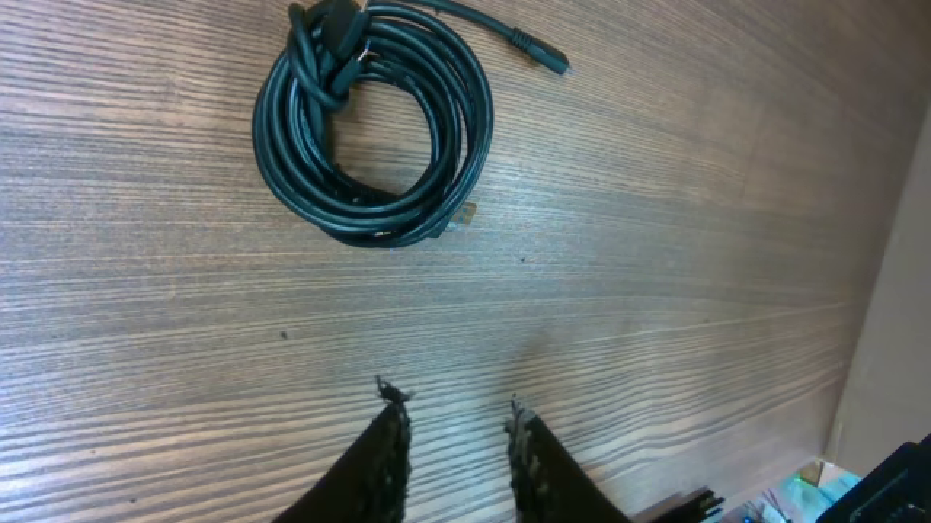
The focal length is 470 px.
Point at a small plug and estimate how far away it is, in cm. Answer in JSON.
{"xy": [541, 51], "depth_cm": 27.8}
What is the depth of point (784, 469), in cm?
71.3
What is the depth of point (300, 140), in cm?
20.3
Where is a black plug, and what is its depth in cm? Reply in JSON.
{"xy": [354, 26], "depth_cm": 18.4}
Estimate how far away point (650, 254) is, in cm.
39.6
